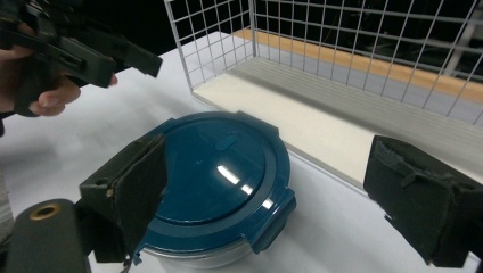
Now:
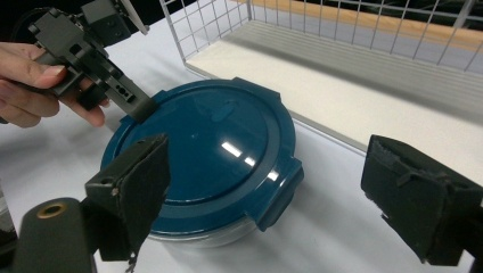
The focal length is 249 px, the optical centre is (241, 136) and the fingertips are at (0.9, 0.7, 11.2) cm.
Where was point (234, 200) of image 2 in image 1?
[230, 224]
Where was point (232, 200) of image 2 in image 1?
[229, 224]
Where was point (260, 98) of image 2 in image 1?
[260, 131]
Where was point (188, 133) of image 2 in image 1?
[192, 159]
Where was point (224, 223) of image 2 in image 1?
[222, 243]
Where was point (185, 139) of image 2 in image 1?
[189, 164]
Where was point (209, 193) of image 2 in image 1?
[207, 216]
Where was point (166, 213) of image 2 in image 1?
[165, 231]
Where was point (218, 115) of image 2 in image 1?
[221, 144]
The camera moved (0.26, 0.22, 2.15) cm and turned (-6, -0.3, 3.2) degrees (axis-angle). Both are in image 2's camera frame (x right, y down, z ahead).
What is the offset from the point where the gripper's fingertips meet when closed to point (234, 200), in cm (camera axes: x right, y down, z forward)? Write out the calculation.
Same point in image 1: (230, 224)
Lens distortion: small
Corrected for the turn = (230, 224) rotated by (6, 0.3, -3.2) degrees = (236, 196)
Shift in y = 196 − 200 = -4 px, too small to triangulate
Depth by eye ≈ 14.9 cm
Right of the camera = (x − centre x) × depth / focal length = (234 − 241) × 14.9 / 249 = -0.4 cm
Down from the camera = (y − centre y) × depth / focal length = (200 − 136) × 14.9 / 249 = 3.8 cm
Offset = (right, down, depth) − fingertips = (-0.4, 3.8, 14.9) − (0.9, 0.7, 11.2) = (-1.3, 3.1, 3.7) cm
Between the fingers? no
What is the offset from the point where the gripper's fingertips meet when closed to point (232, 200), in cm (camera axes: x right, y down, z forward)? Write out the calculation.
Same point in image 1: (229, 224)
Lens distortion: small
Corrected for the turn = (229, 224) rotated by (6, 0.3, -3.2) degrees = (235, 196)
Shift in y = 196 − 200 = -4 px, too small to triangulate
Depth by eye ≈ 14.9 cm
Right of the camera = (x − centre x) × depth / focal length = (232 − 241) × 14.9 / 249 = -0.5 cm
Down from the camera = (y − centre y) × depth / focal length = (200 − 136) × 14.9 / 249 = 3.8 cm
Offset = (right, down, depth) − fingertips = (-0.5, 3.8, 14.9) − (0.9, 0.7, 11.2) = (-1.4, 3.1, 3.7) cm
Between the fingers? no
